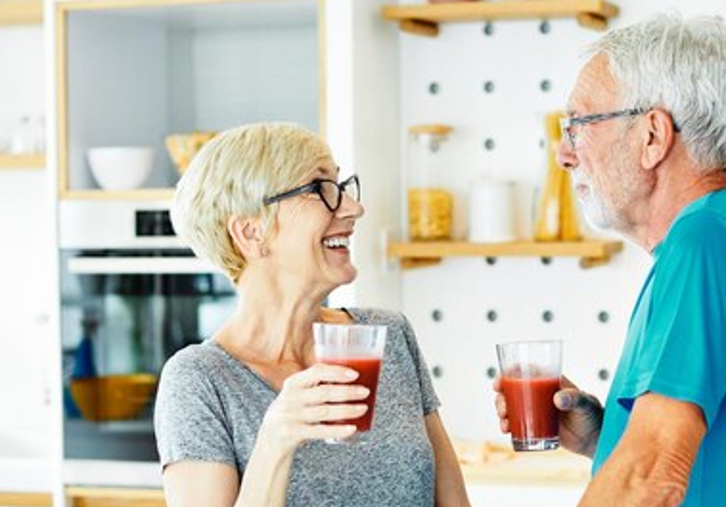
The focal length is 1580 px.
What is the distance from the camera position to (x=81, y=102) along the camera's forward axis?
4.09 meters

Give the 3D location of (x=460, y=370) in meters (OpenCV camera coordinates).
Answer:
(0.26, 0.31, 4.16)

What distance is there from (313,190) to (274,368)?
10.3 inches

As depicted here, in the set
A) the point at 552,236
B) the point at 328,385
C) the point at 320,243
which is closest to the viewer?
the point at 328,385

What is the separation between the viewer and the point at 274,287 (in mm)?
2289

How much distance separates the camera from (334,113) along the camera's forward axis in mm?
3829

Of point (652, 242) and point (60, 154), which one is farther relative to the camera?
point (60, 154)

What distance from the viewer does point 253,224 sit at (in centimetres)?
228

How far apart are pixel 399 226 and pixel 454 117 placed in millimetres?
321

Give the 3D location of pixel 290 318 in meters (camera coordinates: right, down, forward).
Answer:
(-0.10, 0.09, 2.29)

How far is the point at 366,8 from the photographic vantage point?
3.92 m

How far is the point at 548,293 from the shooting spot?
4095 mm

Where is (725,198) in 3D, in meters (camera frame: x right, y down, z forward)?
(0.46, -0.07, 1.98)

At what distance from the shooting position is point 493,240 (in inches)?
155

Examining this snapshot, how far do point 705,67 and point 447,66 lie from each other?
85.5 inches

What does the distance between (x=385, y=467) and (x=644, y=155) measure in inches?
22.3

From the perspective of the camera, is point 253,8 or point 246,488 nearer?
point 246,488

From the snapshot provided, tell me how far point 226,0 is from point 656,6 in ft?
3.52

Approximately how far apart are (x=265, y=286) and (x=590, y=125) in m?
0.53

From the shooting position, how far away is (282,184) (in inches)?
89.0

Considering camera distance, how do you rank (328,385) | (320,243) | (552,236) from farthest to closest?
(552,236)
(320,243)
(328,385)

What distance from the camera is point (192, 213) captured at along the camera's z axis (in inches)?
90.2

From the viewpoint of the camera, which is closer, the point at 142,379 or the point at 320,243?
the point at 320,243
